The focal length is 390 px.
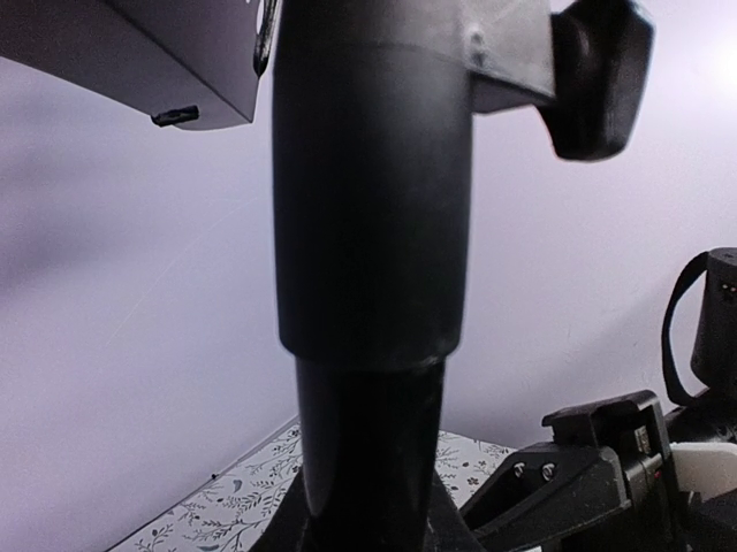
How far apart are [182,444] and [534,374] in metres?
0.53

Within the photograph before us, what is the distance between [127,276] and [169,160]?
0.466 feet

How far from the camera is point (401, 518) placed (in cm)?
4.9

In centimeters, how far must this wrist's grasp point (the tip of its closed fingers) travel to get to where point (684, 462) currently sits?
11.9

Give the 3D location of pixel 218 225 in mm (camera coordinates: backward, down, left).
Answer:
(-488, -59, 192)

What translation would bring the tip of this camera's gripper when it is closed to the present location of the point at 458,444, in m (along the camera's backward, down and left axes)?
(-0.486, 0.229, -0.151)

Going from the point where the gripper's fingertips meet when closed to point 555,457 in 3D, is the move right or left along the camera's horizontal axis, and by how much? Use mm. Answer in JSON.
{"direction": "right", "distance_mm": 69}

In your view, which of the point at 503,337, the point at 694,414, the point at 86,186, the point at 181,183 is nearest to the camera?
the point at 694,414

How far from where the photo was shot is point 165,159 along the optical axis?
1.315ft

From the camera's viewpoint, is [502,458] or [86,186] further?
[502,458]

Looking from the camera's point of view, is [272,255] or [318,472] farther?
[272,255]

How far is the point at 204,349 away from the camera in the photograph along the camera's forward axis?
48.4 cm

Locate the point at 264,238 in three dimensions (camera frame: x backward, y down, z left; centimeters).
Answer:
(-57.0, -4.8, 15.0)

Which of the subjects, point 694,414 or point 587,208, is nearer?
point 694,414

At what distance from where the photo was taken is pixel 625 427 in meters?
0.11

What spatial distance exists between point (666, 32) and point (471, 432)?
0.74m

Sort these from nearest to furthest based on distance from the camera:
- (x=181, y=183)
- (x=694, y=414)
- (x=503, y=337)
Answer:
(x=694, y=414), (x=181, y=183), (x=503, y=337)

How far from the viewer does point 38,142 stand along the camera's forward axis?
0.872 ft

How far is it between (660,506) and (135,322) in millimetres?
469

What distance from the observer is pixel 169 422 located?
17.16 inches

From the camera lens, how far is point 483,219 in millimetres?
570

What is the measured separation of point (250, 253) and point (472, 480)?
1.504ft

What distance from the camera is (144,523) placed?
38.5cm

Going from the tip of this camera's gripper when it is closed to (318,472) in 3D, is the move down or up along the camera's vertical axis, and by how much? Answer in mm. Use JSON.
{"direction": "up", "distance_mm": 25}

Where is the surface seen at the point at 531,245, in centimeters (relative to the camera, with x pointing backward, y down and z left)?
(-54.2, -3.7, -24.5)

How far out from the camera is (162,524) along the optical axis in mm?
380

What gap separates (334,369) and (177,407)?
0.50 metres
